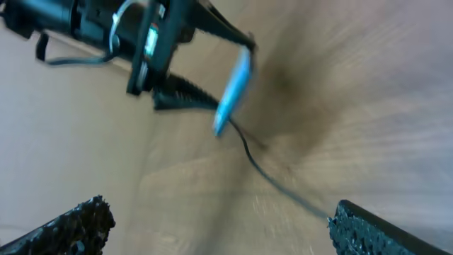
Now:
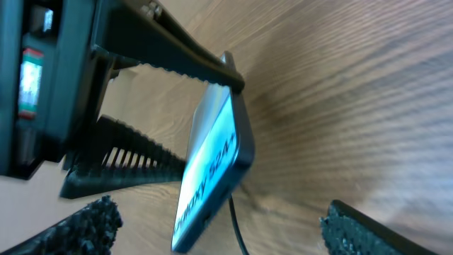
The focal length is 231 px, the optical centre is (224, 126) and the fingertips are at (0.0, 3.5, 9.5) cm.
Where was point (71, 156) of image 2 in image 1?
[156, 88]
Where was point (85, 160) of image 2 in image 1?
[164, 91]
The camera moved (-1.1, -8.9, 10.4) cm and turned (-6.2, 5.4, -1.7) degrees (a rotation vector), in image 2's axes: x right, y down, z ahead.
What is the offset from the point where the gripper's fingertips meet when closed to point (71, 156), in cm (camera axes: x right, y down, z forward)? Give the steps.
In image 1: (156, 88)
Lens distortion: small
Corrected for the turn = (156, 88) rotated by (6.2, -5.4, 1.7) degrees = (131, 58)
Disparity in y = 58 - 156 = -98 px
Pixels from centre = 58 - 126 = -68 px
Depth = (focal length · move down - pixels from centre · move ahead) / disparity = (231 · (-8.9) - (-68) · 10.4) / (-98) = (-2055.9 - (-707.2)) / (-98) = -1348.7 / (-98) = 13.8 cm
Right of the camera = (x - centre x) · depth / focal length = (71 - 224) · 13.8 / 231 = -9.1 cm
Down from the camera = (y - centre y) · depth / focal length = (156 - 126) · 13.8 / 231 = 1.8 cm
From the fingertips = (right, down, depth) - fingertips = (-9.1, 1.8, 13.8) - (0.0, 3.5, 9.5) = (-9.1, -1.7, 4.3) cm
Is that point where the fingertips would close? no
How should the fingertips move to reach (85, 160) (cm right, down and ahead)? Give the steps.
In image 1: (164, 91)
Lens distortion: small
Corrected for the turn = (164, 91) rotated by (6.2, -5.4, 1.7) degrees = (140, 61)
Disparity in y = 61 - 160 = -99 px
Pixels from centre = 61 - 126 = -65 px
Depth = (focal length · move down - pixels from centre · move ahead) / disparity = (231 · (-8.9) - (-65) · 10.4) / (-99) = (-2055.9 - (-676)) / (-99) = -1379.9 / (-99) = 13.9 cm
Right of the camera = (x - centre x) · depth / focal length = (85 - 224) · 13.9 / 231 = -8.4 cm
Down from the camera = (y - centre y) · depth / focal length = (160 - 126) · 13.9 / 231 = 2.0 cm
From the fingertips = (right, down, depth) - fingertips = (-8.4, 2.0, 13.9) - (0.0, 3.5, 9.5) = (-8.4, -1.5, 4.4) cm
Is that point where the fingertips would close? no
